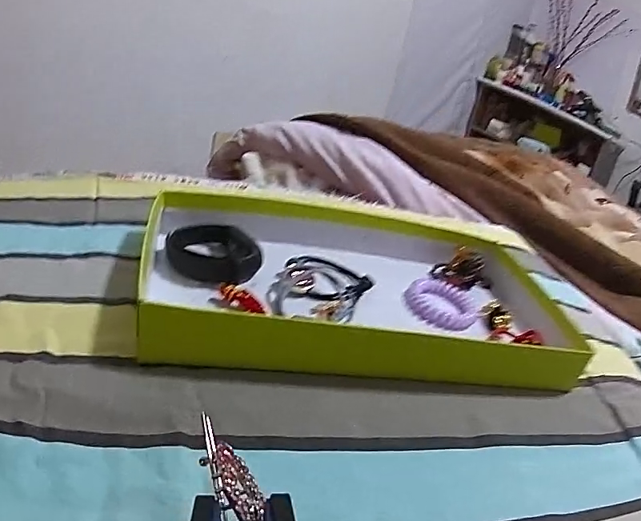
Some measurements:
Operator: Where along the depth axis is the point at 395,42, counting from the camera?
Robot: 181.1 centimeters.
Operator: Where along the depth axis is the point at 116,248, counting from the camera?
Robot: 31.0 centimeters.
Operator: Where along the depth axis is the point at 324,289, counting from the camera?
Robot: 31.7 centimeters.
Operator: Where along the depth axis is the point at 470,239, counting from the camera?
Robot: 40.6 centimeters.
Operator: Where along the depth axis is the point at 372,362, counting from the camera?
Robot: 24.5 centimeters.
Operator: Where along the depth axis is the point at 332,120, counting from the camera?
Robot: 79.2 centimeters.
